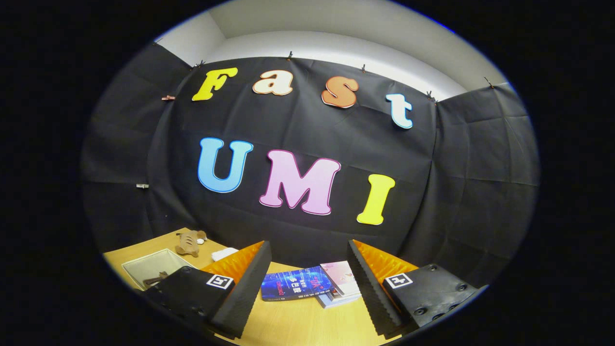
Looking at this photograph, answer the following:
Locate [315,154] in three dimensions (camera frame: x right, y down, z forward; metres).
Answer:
(0.036, -0.104, 0.763)

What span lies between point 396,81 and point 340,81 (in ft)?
1.46

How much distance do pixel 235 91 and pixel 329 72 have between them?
58.7 cm

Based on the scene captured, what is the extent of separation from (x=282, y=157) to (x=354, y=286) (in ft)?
2.33

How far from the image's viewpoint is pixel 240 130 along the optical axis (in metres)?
0.76

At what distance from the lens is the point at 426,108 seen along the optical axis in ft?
2.68

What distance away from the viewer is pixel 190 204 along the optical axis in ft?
2.47

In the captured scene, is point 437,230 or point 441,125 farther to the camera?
point 441,125

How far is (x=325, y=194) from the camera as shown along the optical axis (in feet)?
2.48

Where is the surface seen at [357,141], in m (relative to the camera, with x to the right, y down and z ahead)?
(0.256, -0.189, 0.775)

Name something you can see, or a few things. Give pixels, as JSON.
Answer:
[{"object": "table", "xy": [293, 322]}, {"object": "tray", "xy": [153, 267]}]

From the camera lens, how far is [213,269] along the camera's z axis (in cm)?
7.8

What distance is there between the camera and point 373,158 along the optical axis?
0.78 metres

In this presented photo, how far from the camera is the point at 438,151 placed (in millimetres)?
775

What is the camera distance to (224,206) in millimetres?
739

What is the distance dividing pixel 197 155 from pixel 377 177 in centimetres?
101.0

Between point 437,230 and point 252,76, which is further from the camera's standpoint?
point 252,76
